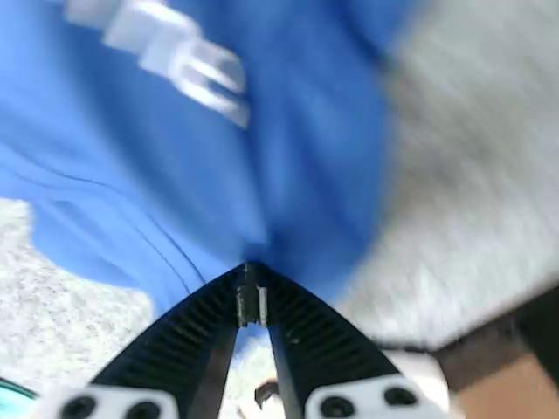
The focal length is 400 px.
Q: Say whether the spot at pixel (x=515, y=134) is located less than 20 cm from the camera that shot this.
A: Yes.
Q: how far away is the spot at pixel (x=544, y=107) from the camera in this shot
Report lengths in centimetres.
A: 13.9 cm.
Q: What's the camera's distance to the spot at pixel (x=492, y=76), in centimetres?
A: 13.2 cm.
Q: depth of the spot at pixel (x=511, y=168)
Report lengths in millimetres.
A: 150 mm.
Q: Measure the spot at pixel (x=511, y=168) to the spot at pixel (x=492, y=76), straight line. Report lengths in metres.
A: 0.038 m.
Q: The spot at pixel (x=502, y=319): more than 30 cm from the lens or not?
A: No.
